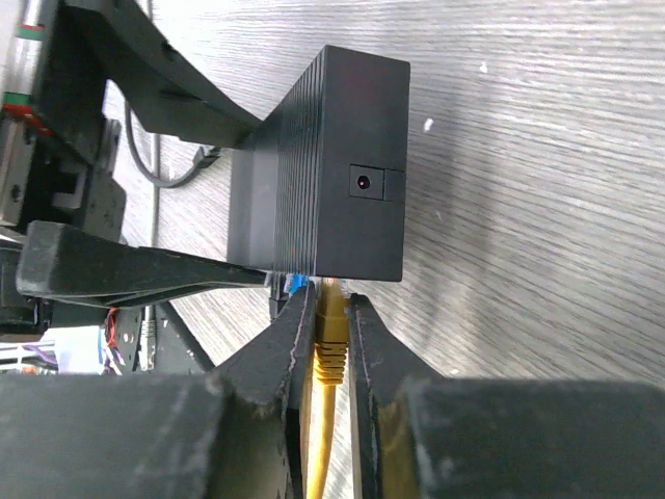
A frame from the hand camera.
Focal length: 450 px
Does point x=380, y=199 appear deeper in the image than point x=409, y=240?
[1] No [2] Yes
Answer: [1]
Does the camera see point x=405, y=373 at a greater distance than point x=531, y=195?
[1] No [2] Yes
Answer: [1]
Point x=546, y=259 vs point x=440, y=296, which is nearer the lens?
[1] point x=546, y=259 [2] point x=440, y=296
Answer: [1]
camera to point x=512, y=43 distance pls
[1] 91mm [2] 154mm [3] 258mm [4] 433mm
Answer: [2]
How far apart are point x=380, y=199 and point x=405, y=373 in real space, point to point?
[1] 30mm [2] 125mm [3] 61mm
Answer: [3]
